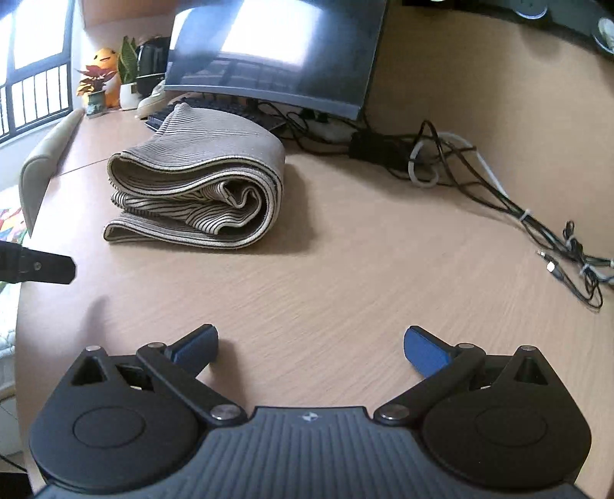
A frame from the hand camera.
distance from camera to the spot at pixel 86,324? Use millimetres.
The depth is 137 mm.
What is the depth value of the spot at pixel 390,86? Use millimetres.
I'd say 415 mm.
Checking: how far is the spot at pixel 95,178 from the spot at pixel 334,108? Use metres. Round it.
About 0.34 m apart.
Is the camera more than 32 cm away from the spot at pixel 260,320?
No
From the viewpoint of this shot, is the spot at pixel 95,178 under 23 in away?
Yes
